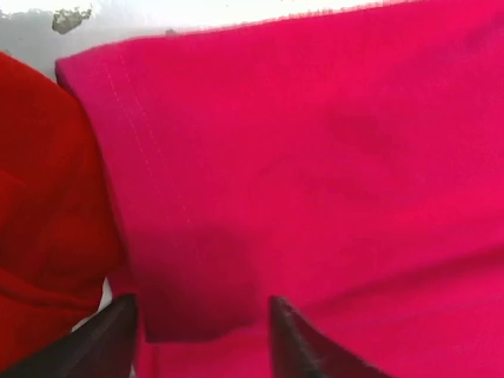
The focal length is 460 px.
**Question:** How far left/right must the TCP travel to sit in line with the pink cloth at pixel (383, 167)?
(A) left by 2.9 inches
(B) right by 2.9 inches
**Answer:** (B)

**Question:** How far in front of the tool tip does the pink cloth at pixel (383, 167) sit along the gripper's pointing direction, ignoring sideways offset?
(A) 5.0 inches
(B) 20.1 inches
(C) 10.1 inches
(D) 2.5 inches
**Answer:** (D)

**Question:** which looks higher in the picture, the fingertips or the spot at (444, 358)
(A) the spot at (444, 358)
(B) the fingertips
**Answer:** (B)

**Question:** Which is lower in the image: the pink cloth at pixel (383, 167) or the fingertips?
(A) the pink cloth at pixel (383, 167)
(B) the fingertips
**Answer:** (B)

